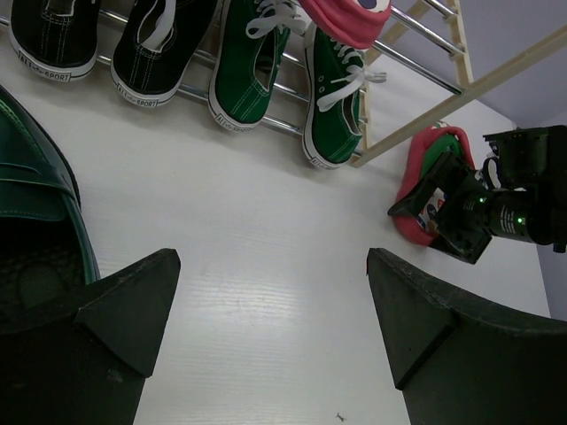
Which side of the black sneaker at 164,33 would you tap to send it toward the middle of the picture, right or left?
left
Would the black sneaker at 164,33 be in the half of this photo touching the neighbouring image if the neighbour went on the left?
yes
